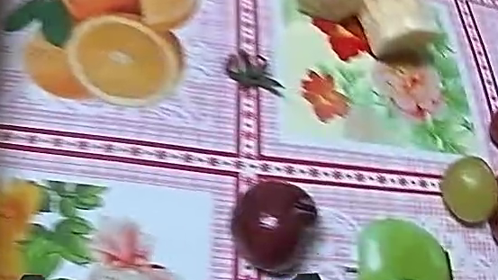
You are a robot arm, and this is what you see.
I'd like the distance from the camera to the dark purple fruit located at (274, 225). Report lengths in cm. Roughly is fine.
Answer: Roughly 17cm
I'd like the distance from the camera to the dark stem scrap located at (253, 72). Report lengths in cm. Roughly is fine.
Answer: Roughly 22cm
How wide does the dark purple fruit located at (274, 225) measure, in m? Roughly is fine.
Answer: Roughly 0.03m
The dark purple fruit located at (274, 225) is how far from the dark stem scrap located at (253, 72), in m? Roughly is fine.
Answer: Roughly 0.08m
